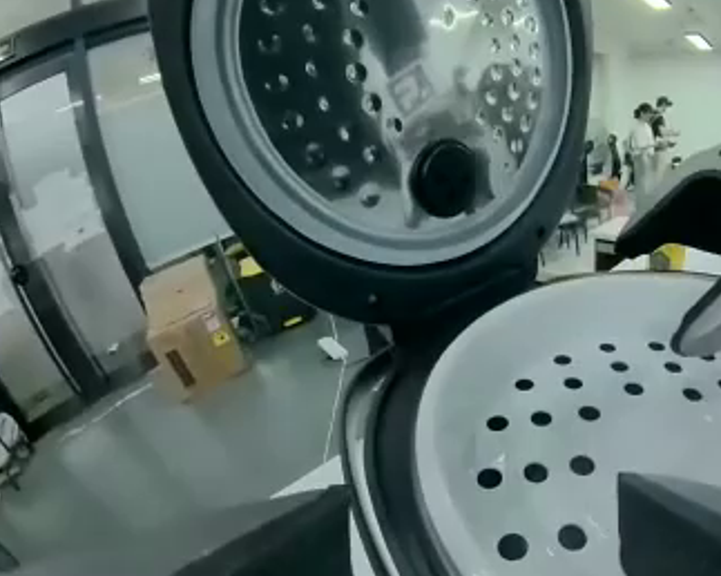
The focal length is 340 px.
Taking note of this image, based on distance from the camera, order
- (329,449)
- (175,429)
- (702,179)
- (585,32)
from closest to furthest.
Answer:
(702,179), (585,32), (329,449), (175,429)

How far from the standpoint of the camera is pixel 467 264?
19.7 cm

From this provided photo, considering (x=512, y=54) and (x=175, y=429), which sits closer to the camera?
(x=512, y=54)

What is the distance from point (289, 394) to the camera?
6.100 feet

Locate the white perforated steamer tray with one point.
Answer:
(702, 427)

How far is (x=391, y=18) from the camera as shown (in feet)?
0.484

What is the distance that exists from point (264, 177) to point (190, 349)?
220.9cm

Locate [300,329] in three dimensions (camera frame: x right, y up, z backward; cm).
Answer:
(-44.0, -29.4, -252.7)

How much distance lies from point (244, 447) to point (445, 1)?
71.89 inches

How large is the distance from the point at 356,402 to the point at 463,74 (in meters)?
0.196

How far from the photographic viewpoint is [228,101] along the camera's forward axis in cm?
13.2

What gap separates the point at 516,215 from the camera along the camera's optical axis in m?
0.210

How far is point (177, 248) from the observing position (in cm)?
272.9

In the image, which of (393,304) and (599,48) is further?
(599,48)

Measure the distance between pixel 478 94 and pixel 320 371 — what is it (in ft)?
6.195

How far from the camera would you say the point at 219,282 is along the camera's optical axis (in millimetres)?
2595

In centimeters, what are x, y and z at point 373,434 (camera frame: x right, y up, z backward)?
(0.4, -6.6, -14.7)

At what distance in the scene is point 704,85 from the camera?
285.3 centimetres
